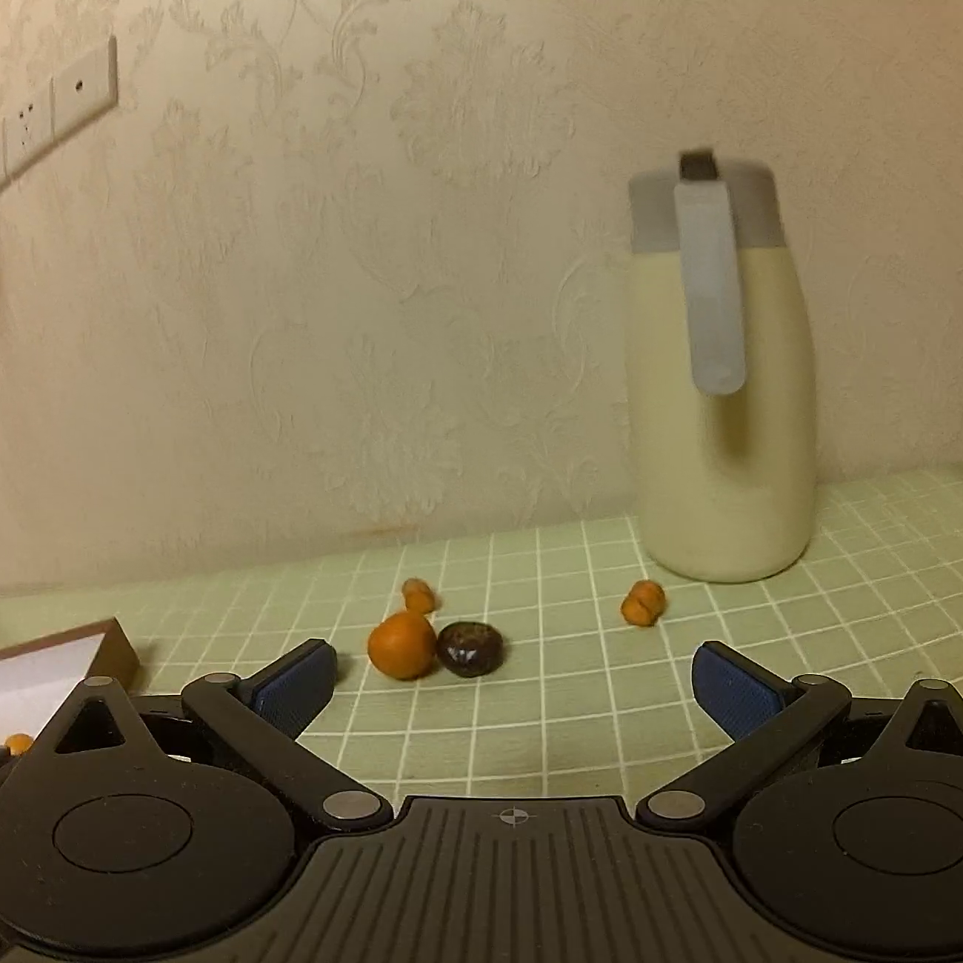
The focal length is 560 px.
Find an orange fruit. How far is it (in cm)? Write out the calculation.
Location: (401, 647)
Edges: (383, 621), (424, 672)
Apparent size = √((424 − 383)² + (672 − 621)²) = 65 px
Physical size ≈ 3.8 cm
Depth = focal length × physical size / apparent size = 560 × 3.8 / 65 = 32.7 cm
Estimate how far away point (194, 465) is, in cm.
46.2
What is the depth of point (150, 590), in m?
0.461
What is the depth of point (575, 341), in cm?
41.2
